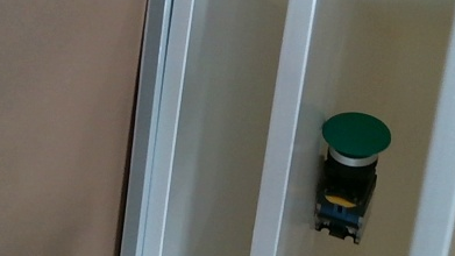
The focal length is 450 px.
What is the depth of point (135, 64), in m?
0.236
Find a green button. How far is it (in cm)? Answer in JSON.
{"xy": [354, 169], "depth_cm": 25.8}
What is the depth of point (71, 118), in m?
0.205
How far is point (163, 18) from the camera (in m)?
0.227
